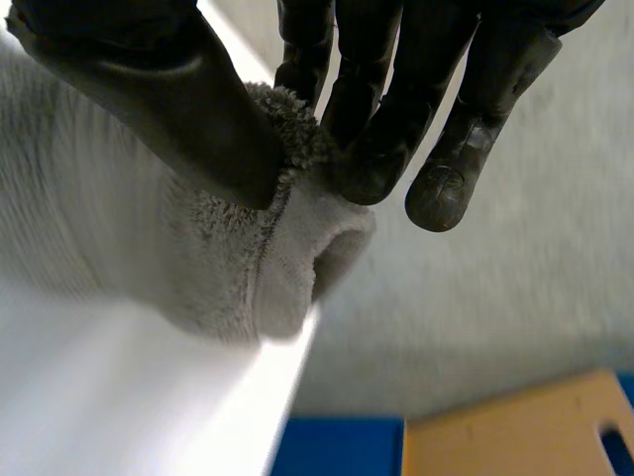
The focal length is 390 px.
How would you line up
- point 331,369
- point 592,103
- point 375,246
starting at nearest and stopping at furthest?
point 592,103
point 375,246
point 331,369

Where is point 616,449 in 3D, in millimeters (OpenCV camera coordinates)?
(461, 327, 589)

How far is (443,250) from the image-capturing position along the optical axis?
665mm

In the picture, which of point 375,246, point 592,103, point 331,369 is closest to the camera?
point 592,103

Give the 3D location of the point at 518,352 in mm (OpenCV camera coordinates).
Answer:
(387, 222, 732)

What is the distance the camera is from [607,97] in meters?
0.497

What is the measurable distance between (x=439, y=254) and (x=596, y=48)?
0.354 m

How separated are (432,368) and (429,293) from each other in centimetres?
19.3

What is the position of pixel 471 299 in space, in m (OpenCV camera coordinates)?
(0.283, 0.117, 0.698)

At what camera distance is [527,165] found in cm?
56.3

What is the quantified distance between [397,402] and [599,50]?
746mm

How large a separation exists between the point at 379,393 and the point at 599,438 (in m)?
0.405

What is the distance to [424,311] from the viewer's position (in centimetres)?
73.0

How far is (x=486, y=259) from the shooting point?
65.4cm

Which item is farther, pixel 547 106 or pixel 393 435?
pixel 393 435

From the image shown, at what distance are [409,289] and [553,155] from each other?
315 mm

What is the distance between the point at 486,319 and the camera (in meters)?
0.710

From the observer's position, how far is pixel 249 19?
56.0cm

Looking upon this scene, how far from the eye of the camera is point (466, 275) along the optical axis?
2.225 ft

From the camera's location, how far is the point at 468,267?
2.197 feet

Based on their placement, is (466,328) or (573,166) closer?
(573,166)

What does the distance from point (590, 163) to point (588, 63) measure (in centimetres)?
13.3
